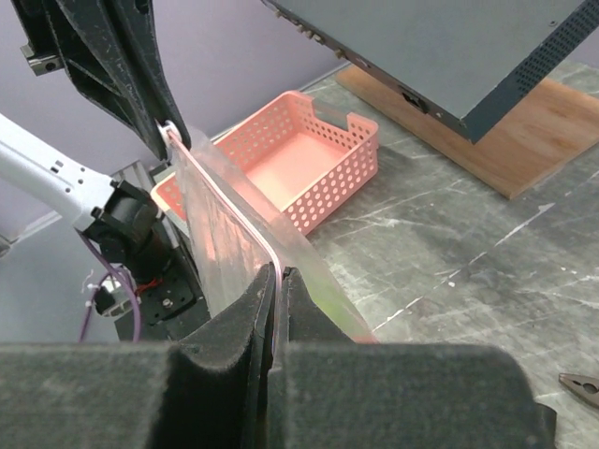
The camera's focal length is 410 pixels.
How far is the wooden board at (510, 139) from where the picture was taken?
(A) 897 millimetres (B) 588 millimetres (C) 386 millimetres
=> B
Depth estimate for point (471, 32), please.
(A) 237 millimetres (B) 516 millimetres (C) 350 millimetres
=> C
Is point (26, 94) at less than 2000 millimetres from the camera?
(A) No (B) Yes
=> B
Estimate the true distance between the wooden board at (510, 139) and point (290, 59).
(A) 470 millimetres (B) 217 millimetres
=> A
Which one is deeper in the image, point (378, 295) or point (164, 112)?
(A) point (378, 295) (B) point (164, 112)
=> A
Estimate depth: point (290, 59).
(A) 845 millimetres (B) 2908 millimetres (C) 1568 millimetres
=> A
